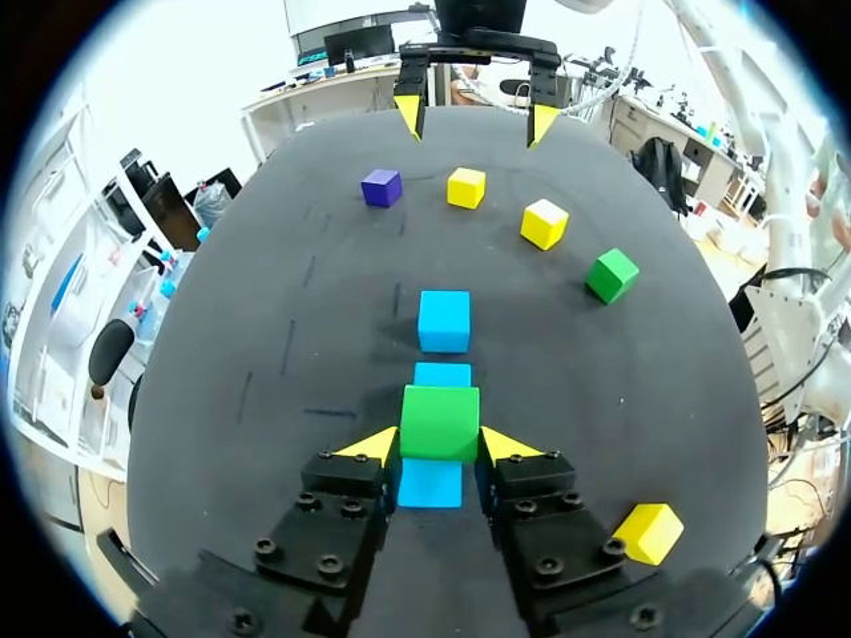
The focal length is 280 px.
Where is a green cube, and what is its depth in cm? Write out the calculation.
Position in the image: (439, 428)
Edge pixels: (400, 422), (479, 424)
Apparent span = √((479 - 400)² + (424 - 422)²) = 79 px
Actual span ≈ 2.9 cm
Depth = focal length · actual span / apparent span = 280 · 2.9 / 79 = 10.3 cm
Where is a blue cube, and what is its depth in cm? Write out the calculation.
Position in the image: (444, 309)
Edge pixels: (444, 291), (444, 352)
Apparent span = 352 - 291 = 61 px
Actual span ≈ 3.9 cm
Depth = focal length · actual span / apparent span = 280 · 3.9 / 61 = 17.9 cm
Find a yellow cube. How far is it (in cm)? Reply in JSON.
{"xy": [545, 219], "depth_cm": 21.1}
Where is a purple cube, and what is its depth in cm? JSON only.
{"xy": [382, 185], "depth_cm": 24.9}
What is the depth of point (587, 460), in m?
0.143
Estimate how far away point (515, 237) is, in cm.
24.4
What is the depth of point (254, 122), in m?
1.776
